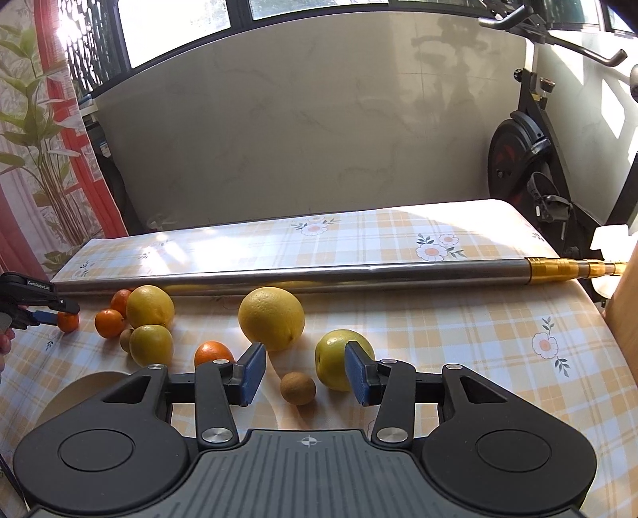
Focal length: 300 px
> If someone blew on the cream plate at column 80, row 389 from the side facing the middle of the photo, which way would it drift in the image, left or right?
Left
> Facing the lens head-on, would the cream plate at column 80, row 389 be off to your left or right?
Right
